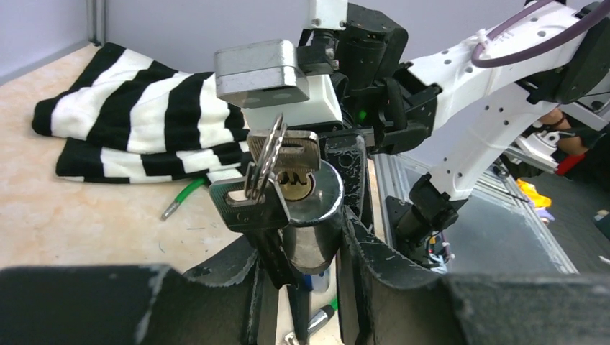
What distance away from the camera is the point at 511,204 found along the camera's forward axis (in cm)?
96.4

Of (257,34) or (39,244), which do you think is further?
(257,34)

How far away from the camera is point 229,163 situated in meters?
0.527

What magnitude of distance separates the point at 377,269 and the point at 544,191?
179.34 inches

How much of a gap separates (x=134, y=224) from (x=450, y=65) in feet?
1.413

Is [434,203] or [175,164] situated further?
[434,203]

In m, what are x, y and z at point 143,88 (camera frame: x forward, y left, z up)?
(0.568, 0.307, 0.156)

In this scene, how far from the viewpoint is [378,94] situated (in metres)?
0.267

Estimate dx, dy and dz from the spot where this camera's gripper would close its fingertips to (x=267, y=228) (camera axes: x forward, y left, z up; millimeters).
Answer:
(-59, 12, 3)

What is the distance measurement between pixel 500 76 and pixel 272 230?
0.329m

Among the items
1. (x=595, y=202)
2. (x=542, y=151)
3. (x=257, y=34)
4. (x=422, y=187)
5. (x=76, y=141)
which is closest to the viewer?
(x=76, y=141)

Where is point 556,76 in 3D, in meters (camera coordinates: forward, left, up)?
(0.357, -0.286, 0.112)

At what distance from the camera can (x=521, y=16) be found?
0.327 m

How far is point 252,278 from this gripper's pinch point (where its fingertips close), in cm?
8.5

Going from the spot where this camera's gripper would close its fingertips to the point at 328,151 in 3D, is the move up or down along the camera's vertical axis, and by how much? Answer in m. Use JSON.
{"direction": "up", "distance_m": 0.031}

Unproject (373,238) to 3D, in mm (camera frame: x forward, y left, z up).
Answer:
(101, -21, -21)

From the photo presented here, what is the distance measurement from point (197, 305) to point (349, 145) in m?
0.146

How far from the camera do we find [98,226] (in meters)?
0.394

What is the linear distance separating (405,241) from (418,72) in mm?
385

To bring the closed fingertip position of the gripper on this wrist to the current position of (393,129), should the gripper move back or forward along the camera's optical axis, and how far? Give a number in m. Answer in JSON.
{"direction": "forward", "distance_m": 0.130}

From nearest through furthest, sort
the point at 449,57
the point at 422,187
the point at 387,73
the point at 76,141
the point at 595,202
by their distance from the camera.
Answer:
the point at 387,73
the point at 449,57
the point at 76,141
the point at 422,187
the point at 595,202

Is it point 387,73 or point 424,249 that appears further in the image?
point 424,249

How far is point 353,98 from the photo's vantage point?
0.256 m

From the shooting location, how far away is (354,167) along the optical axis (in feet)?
0.587

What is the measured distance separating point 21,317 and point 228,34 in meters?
0.770

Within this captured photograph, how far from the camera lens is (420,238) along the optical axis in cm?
59.3

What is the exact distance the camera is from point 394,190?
0.741 metres
